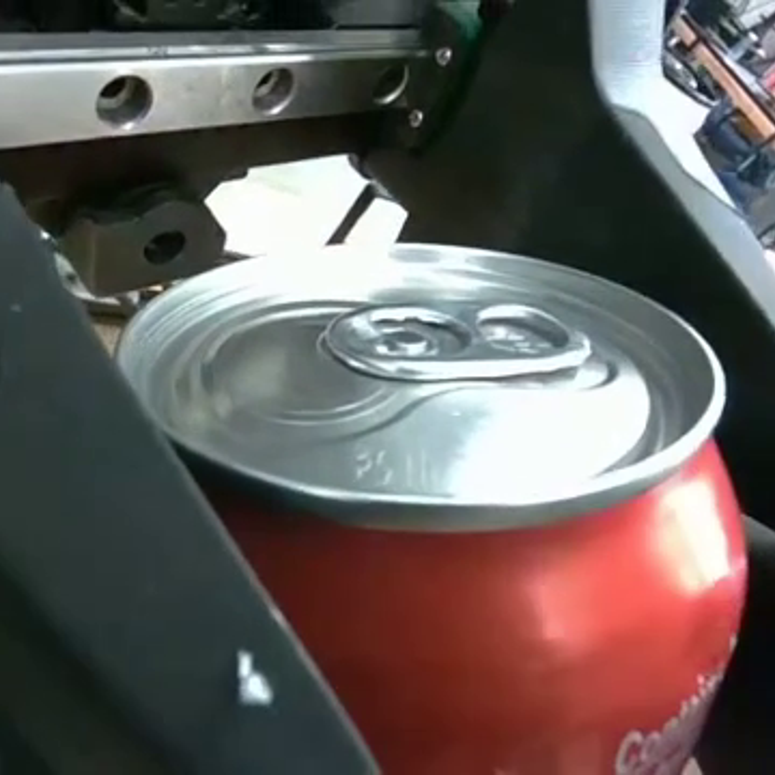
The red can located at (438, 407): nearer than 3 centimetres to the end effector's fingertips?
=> No
